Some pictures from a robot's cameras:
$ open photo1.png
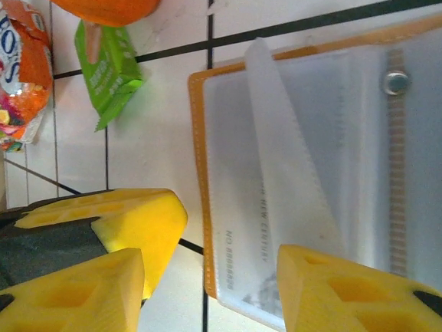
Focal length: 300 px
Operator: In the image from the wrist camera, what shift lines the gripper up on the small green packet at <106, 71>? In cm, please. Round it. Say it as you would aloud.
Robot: Left: six centimetres, then up: four centimetres
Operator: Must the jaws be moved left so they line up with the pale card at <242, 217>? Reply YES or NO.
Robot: NO
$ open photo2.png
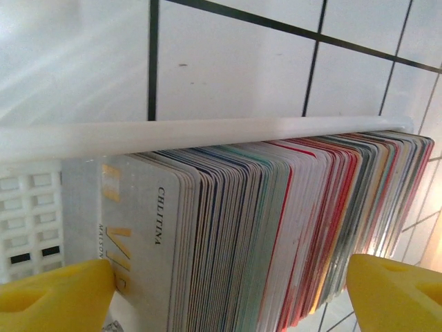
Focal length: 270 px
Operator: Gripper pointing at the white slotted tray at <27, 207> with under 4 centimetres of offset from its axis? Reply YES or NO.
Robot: NO
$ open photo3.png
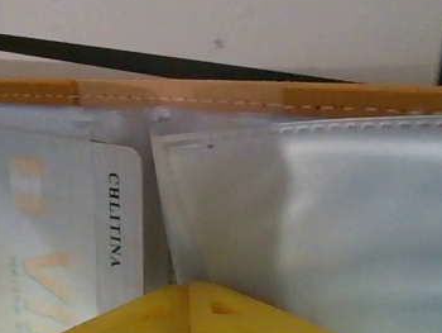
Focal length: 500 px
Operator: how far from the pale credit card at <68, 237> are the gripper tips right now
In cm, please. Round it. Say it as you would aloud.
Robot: Three centimetres
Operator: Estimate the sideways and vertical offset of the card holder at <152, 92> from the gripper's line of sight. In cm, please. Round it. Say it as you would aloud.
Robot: Left: one centimetre, then up: four centimetres
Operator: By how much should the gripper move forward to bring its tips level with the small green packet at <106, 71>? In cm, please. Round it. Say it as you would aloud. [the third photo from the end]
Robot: Eleven centimetres
